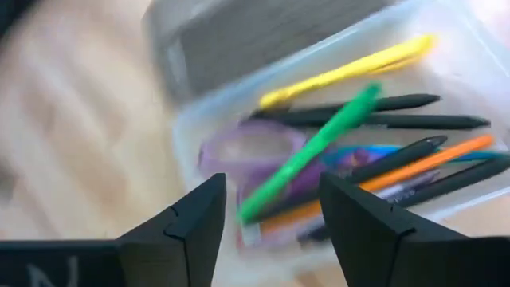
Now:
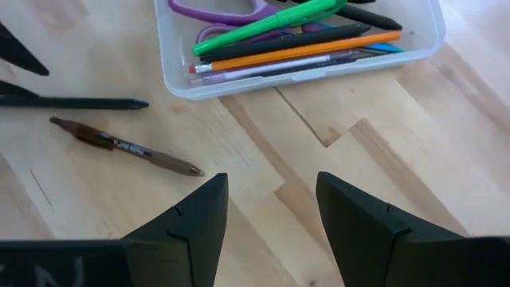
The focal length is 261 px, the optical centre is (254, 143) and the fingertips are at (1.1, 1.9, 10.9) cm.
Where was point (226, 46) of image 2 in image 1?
[271, 203]
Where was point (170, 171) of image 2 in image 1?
out of view
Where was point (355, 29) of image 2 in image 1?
[427, 146]
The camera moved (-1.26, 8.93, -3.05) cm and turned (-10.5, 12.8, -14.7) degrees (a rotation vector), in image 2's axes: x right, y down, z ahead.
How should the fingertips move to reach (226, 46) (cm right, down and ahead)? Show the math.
Match in image 1: (271, 203)
Lens distortion: small
Corrected for the turn = (271, 203) rotated by (10.5, -12.8, 14.7) degrees = (203, 150)
Parallax in y = 150 - 46 = 104 px
Pixels from centre = 150 - 143 = 7 px
Depth = (focal length · move down - pixels from centre · move ahead) / parallax = (261 · 8.93 - 7 · (-3.05)) / 104 = (2330.73 - (-21.35)) / 104 = 2352.08 / 104 = 22.6 cm
Right of the camera = (x - centre x) · depth / focal length = (226 - 254) · 22.6 / 261 = -2.4 cm
Down from the camera = (y - centre y) · depth / focal length = (46 - 143) · 22.6 / 261 = -8.4 cm
Offset = (right, down, depth) - fingertips = (-2.4, -8.4, 22.6) - (1.1, 1.9, 10.9) = (-3.5, -10.3, 11.7) cm
If I closed now, would that point be between the fingertips? no
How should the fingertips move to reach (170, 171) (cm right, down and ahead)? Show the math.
Match in image 1: out of view, so can't triangulate
Estimated depth ≈ 22.1 cm
Right of the camera = (x - centre x) · depth / focal length = (170 - 254) · 22.1 / 261 = -7.1 cm
Down from the camera = (y - centre y) · depth / focal length = (171 - 143) · 22.1 / 261 = 2.4 cm
Offset = (right, down, depth) - fingertips = (-7.1, 2.4, 22.1) - (1.1, 1.9, 10.9) = (-8.2, 0.5, 11.2) cm
If I closed now, would that point be between the fingertips? no
